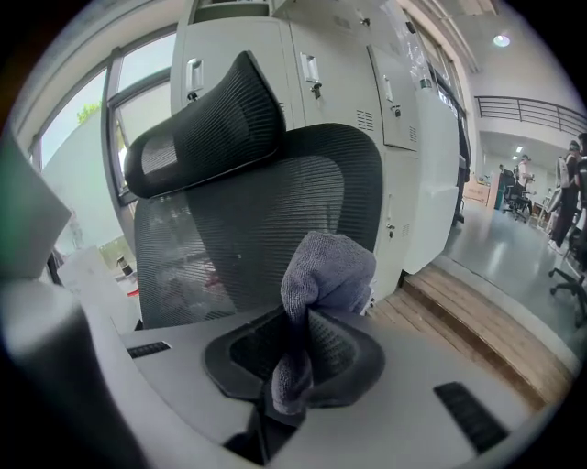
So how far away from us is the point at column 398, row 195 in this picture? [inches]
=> 20.2 in.
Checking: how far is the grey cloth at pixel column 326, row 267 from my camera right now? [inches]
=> 3.8 in.
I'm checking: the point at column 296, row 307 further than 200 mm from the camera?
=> Nope.
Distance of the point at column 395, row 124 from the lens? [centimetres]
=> 38.0 cm.
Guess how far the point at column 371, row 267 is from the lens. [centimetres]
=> 10.0 cm.
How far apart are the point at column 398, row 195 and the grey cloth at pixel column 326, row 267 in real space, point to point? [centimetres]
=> 62.1 cm.
